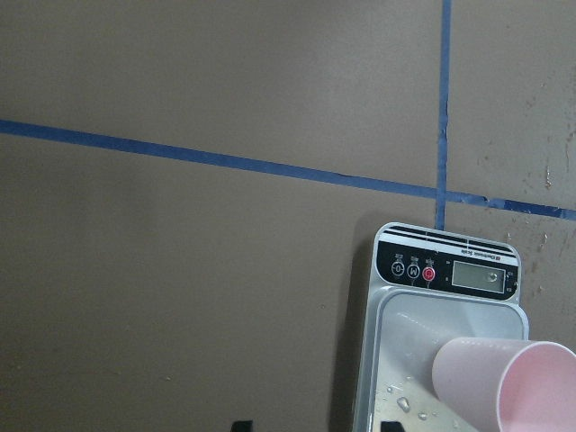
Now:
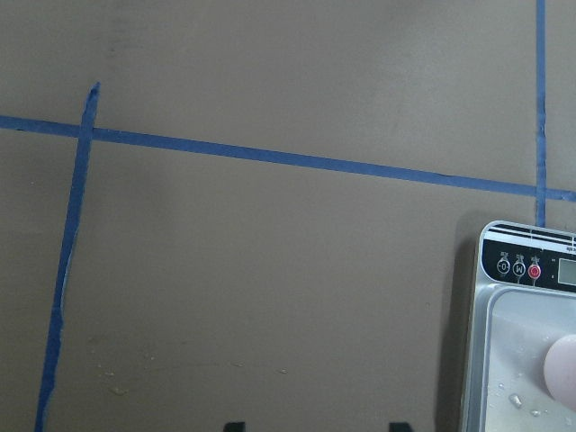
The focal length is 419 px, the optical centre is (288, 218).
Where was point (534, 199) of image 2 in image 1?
[433, 201]
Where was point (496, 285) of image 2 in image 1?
[389, 288]
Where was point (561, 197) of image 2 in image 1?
[460, 200]
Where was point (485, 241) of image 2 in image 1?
[380, 243]
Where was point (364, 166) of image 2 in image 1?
[261, 163]
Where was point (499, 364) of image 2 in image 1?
[388, 367]
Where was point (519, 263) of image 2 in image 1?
[414, 265]
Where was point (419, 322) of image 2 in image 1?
[314, 325]
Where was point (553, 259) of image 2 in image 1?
[447, 262]
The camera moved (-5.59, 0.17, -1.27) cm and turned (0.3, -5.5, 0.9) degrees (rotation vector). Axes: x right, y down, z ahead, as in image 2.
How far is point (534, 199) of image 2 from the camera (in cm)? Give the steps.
In image 1: (433, 201)
Lens distortion: small
Corrected for the turn = (433, 201) rotated by (-0.3, 5.5, -0.9) degrees = (479, 200)
Shift in x = 479 - 534 = -55 px
Pixels from centre = 479 - 288 = 191 px
Depth = (focal length * move right - pixels from centre * move ahead) / shift = (419 * (-5.59) - 191 * (-1.27)) / (-55) = (-2342.21 - (-242.57)) / (-55) = -2099.64 / (-55) = 38.2 cm
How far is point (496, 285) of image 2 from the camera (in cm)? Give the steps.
In image 1: (389, 288)
Lens distortion: small
Corrected for the turn = (389, 288) rotated by (-0.3, 5.5, -0.9) degrees = (434, 290)
Shift in x = 434 - 496 = -62 px
Pixels from centre = 434 - 288 = 146 px
Depth = (focal length * move right - pixels from centre * move ahead) / shift = (419 * (-5.59) - 146 * (-1.27)) / (-62) = (-2342.21 - (-185.42)) / (-62) = -2156.79 / (-62) = 34.8 cm
